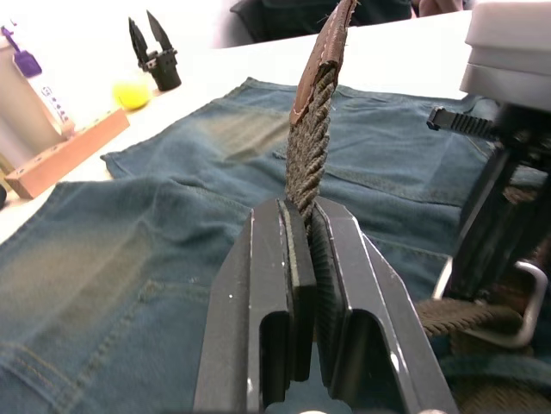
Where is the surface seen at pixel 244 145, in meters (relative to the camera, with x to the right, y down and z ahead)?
(-0.034, -0.069, 0.398)

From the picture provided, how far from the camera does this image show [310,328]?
0.06 meters

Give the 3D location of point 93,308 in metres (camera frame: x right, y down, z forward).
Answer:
(-0.136, 0.078, 0.254)

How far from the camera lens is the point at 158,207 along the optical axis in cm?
31.1

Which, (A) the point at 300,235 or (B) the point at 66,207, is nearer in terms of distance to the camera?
(A) the point at 300,235

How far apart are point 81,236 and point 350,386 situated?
13.15 inches

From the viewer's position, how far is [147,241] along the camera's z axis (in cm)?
29.4

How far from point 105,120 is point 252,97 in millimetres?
239

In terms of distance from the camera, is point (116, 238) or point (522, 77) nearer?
point (522, 77)

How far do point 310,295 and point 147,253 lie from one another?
250 millimetres

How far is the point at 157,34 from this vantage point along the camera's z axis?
0.67 meters

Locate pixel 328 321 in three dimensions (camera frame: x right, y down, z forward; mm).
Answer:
(10, 22, 63)

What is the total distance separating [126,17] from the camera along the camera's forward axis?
2.224 ft

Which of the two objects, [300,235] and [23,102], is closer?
[300,235]

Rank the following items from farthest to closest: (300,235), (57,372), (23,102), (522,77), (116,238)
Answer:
(23,102)
(116,238)
(57,372)
(522,77)
(300,235)

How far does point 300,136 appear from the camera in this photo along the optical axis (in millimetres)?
98

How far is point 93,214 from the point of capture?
0.35 m

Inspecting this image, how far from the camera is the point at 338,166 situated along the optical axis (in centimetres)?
31.5

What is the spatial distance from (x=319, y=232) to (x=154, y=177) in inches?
11.60

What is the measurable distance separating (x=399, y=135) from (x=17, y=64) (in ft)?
1.62

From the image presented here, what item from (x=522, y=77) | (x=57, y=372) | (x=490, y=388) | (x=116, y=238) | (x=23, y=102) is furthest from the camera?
(x=23, y=102)

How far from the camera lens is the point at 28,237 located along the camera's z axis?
0.36 m

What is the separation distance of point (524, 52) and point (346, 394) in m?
0.11
